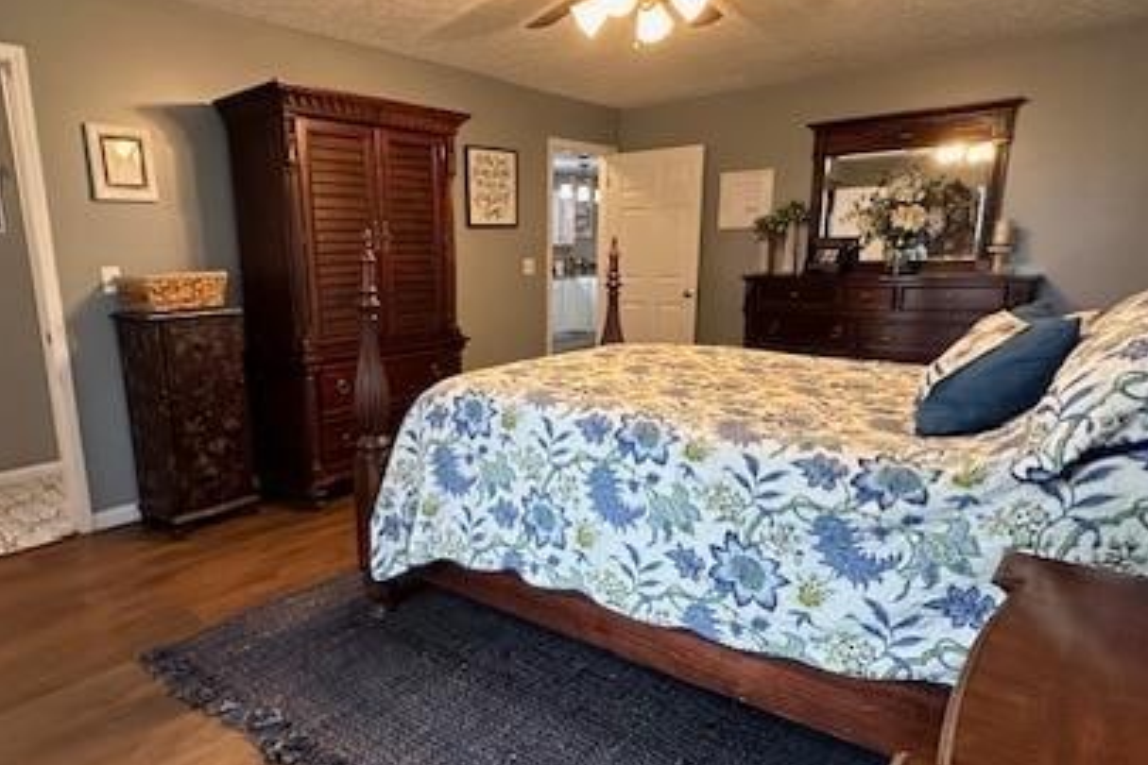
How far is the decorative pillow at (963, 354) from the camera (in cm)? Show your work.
Edge pixels: (917, 396), (1028, 321)
Physical span ~ 34.8 cm
Span in pixels = sqrt((1028 - 917)**2 + (396 - 321)**2) = 134 px
Focal length ~ 740 px
Depth = focal length * physical span / span in pixels = 740 * 34.8 / 134 = 192.2 cm
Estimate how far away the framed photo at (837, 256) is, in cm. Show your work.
Edge pixels: (807, 254), (860, 254)
Physical span ~ 33.6 cm
Span in pixels = 860 - 807 = 53 px
Depth = focal length * physical span / span in pixels = 740 * 33.6 / 53 = 469.1 cm
